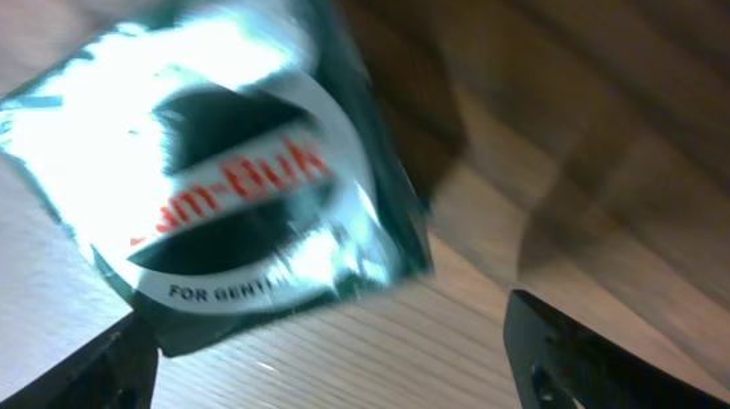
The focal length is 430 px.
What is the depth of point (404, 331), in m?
0.117
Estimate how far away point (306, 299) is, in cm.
8.1
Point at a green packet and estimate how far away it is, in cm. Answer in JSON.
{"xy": [196, 145], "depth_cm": 7.4}
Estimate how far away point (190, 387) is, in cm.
13.8
